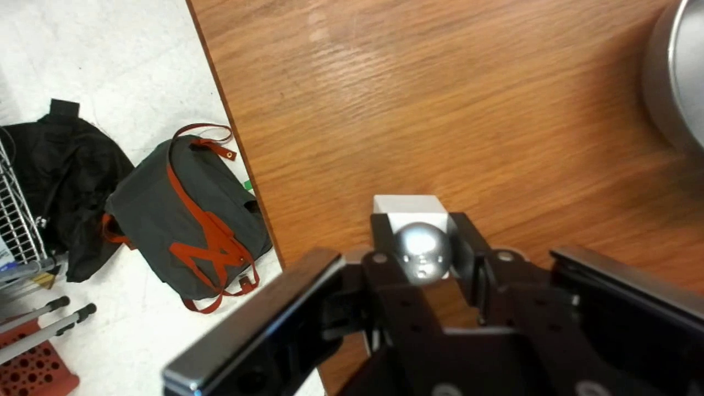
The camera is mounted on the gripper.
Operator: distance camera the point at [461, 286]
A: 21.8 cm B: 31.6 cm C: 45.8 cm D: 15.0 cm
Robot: D
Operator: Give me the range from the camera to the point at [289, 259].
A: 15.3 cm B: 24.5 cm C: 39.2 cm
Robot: B
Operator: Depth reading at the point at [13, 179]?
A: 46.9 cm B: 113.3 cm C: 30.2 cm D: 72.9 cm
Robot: B
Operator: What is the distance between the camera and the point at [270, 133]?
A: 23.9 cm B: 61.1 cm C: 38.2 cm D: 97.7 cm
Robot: A
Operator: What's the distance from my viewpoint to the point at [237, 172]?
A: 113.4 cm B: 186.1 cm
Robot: A
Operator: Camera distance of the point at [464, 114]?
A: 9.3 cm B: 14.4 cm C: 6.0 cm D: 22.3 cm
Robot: D
